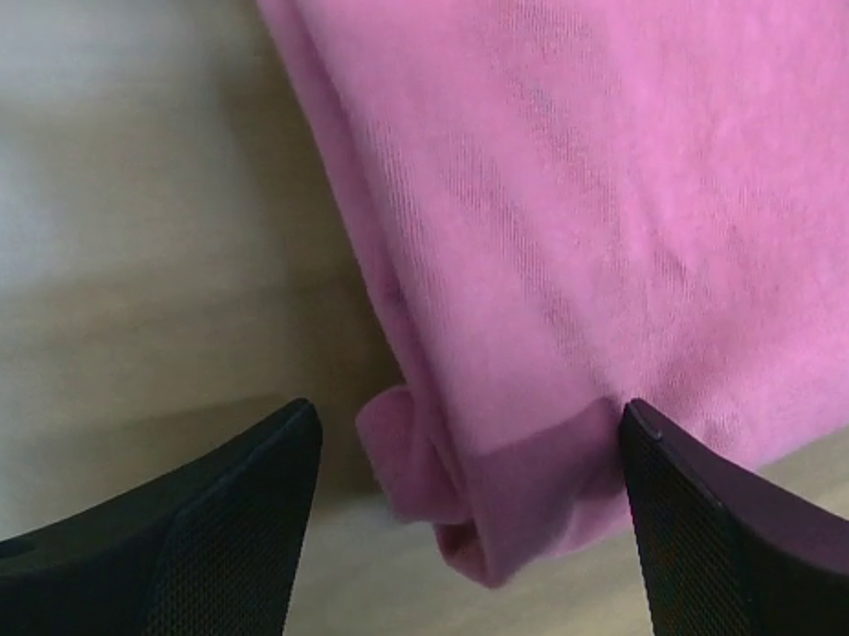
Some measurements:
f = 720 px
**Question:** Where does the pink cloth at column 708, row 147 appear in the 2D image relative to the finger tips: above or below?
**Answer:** Above

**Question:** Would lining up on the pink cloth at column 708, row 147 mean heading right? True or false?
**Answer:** True

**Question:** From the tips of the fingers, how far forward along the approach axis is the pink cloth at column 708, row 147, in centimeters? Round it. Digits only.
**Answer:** 6

